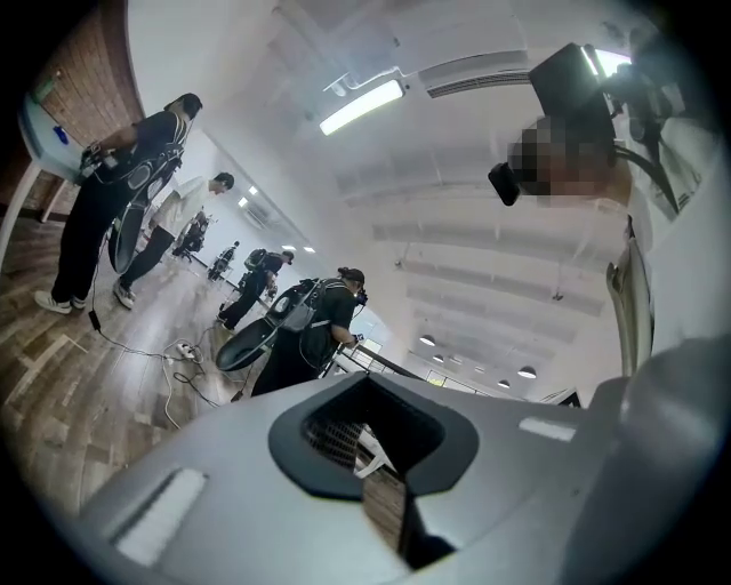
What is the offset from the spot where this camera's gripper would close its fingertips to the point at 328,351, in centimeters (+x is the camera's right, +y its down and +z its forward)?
(-26.8, 39.7, 110.6)

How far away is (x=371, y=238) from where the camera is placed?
13.989ft

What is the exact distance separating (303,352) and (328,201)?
3193 mm

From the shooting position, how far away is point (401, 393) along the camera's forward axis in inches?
3.13

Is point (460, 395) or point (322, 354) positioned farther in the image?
point (322, 354)

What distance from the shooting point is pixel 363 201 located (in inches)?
131.20

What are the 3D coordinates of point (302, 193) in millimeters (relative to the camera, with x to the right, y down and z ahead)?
(-1164, -1828, 2910)

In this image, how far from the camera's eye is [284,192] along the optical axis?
8.812 ft

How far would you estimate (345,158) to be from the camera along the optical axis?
2553mm

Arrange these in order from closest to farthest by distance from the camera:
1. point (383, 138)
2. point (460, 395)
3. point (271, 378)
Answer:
point (460, 395) → point (271, 378) → point (383, 138)

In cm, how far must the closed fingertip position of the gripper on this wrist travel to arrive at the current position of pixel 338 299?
111.5

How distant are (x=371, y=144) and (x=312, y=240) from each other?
81.13 inches

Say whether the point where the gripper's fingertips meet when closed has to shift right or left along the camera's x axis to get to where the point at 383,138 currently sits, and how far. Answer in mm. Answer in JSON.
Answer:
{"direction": "right", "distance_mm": 271}

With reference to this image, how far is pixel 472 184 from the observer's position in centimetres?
195.4

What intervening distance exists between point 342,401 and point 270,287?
3089 millimetres

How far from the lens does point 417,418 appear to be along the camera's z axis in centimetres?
6.6

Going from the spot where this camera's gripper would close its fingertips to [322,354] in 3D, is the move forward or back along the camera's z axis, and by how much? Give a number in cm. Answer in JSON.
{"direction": "forward", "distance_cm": 107.1}

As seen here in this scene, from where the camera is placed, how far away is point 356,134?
207.3 centimetres

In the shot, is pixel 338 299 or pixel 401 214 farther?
pixel 401 214

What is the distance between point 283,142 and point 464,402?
3786 mm

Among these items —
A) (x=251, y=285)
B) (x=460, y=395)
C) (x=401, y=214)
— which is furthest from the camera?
(x=401, y=214)

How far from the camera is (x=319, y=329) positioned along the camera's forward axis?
1152 mm

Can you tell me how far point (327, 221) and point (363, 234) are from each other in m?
1.075

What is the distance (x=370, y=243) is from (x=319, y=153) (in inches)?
94.70

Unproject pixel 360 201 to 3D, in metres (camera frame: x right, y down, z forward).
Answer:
(-0.072, -1.866, 3.391)

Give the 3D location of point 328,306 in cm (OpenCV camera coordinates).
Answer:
(-24.9, 11.7, 119.5)

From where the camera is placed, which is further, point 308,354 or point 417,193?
point 417,193
